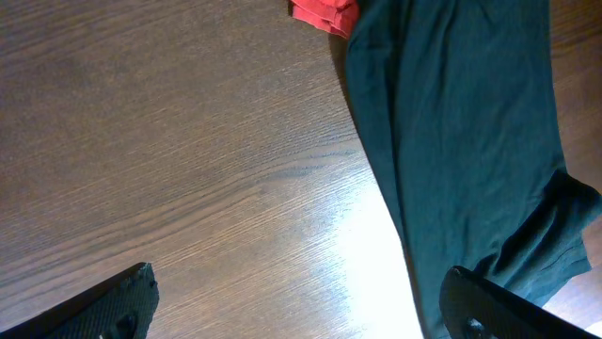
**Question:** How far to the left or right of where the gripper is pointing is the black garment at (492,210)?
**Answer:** My estimate is 214mm to the right.

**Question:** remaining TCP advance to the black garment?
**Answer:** About 217mm along the axis.

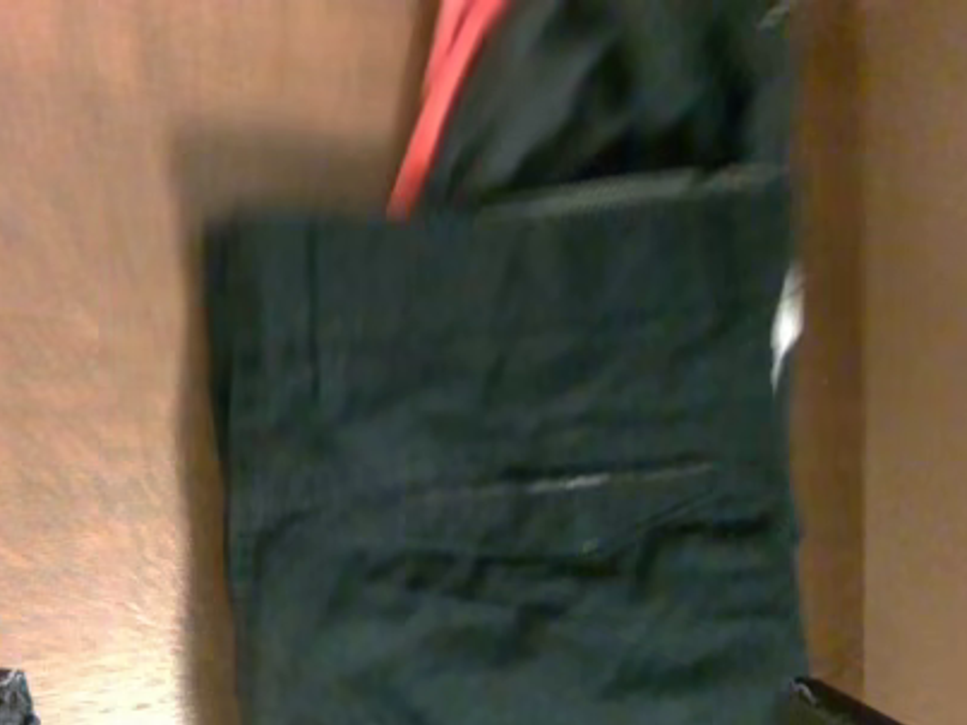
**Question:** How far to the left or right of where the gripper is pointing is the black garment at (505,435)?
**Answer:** My estimate is 38mm to the right.

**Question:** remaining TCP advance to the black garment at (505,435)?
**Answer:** About 186mm along the axis.

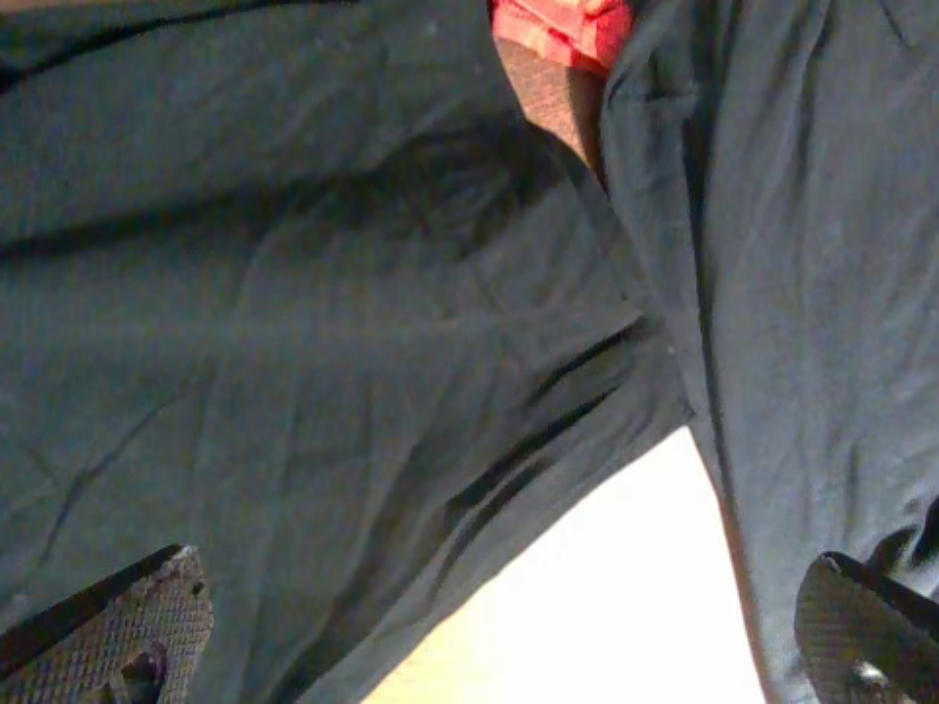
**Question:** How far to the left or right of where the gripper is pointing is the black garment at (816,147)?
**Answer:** My estimate is 147mm to the right.

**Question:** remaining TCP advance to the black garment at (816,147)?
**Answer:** About 239mm along the axis.

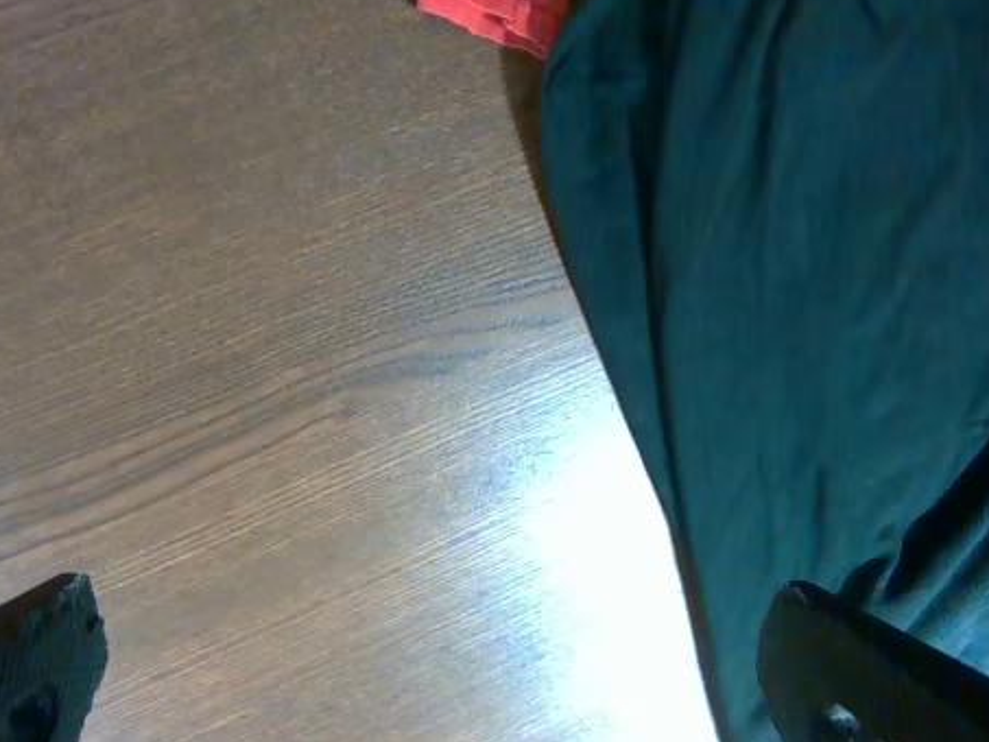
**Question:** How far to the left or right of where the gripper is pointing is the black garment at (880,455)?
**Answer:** My estimate is 215mm to the right.

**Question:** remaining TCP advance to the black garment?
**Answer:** About 217mm along the axis.

